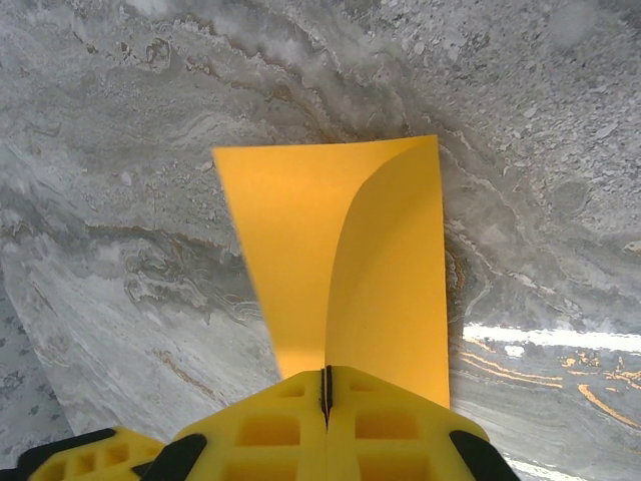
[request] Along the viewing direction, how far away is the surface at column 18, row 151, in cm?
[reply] 34.7 cm
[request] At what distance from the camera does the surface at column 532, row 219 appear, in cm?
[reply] 14.3 cm
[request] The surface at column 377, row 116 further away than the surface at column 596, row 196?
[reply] Yep
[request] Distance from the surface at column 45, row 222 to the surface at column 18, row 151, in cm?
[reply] 6.7 cm
